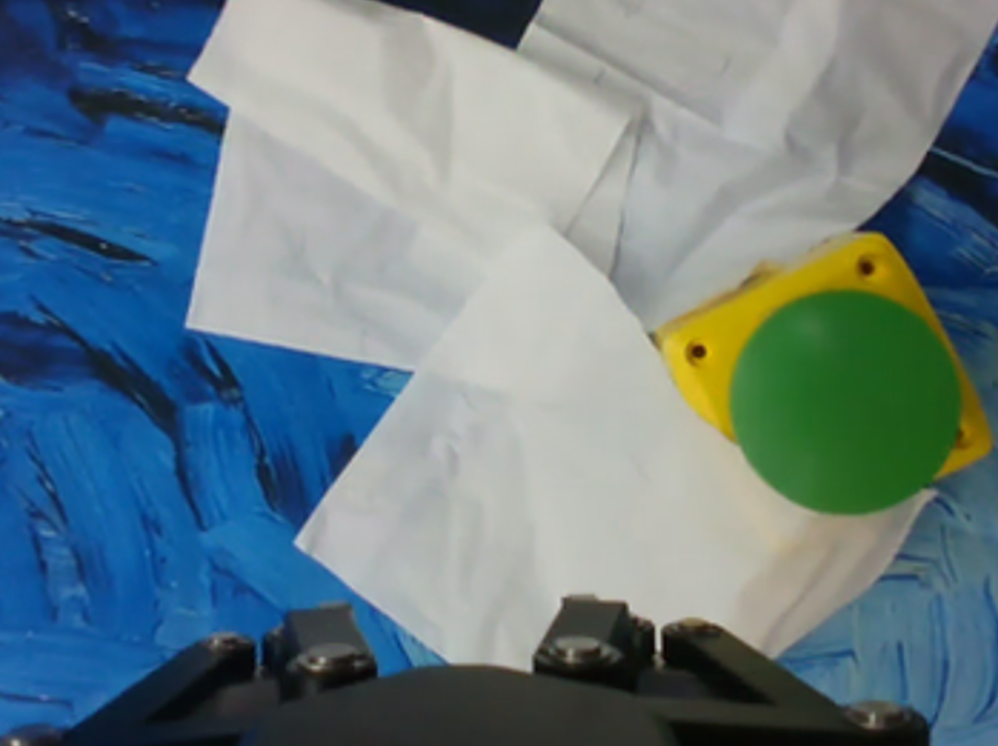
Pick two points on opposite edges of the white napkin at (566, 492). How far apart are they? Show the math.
True size ≈ 14.6 cm
Edge pixels: (410, 384), (787, 644)
Size in pixels = sqrt((787 - 410)^2 + (644 - 384)^2) = 458 px
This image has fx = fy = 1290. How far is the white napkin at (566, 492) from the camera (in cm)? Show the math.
Depth = focal length * true size / size in pixels = 1290 * 14.6 / 458 = 41.1 cm
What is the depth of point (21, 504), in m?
0.45
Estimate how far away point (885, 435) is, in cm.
33.9
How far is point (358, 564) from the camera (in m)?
0.43
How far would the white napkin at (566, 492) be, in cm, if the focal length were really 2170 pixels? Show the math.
Depth = focal length * true size / size in pixels = 2170 * 14.6 / 458 = 69.2 cm
